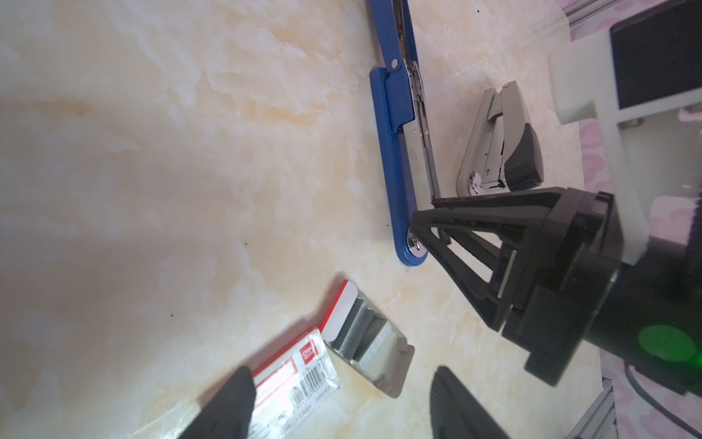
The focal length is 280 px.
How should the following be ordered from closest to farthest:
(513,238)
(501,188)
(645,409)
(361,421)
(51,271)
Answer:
1. (51,271)
2. (513,238)
3. (361,421)
4. (501,188)
5. (645,409)

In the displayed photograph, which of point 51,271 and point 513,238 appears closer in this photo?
point 51,271

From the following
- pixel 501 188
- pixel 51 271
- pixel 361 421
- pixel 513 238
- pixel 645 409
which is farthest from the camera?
pixel 645 409

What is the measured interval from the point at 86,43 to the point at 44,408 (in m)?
0.142

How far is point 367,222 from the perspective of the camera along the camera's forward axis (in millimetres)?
215

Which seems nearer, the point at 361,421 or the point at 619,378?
the point at 361,421

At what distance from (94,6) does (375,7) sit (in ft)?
0.584

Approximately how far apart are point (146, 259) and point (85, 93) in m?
0.072

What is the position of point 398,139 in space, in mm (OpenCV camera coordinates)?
(37, -59, 225)

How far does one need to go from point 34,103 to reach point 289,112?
115 millimetres

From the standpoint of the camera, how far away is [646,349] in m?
0.122

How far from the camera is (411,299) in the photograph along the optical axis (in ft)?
0.781

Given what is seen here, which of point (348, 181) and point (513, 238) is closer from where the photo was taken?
point (513, 238)

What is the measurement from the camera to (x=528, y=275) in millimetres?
138

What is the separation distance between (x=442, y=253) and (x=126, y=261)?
17.1 cm

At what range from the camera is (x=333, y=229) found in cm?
19.4

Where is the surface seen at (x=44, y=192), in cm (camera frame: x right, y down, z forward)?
(-12.3, -1.0, 10.8)

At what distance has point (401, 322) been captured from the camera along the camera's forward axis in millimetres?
229

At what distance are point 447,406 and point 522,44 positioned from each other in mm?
520

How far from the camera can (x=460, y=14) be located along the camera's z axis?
0.328 meters

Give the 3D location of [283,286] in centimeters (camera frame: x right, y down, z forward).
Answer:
(-4.1, 3.8, 16.8)

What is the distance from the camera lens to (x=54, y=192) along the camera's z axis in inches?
4.33

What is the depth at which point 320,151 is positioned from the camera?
0.632ft
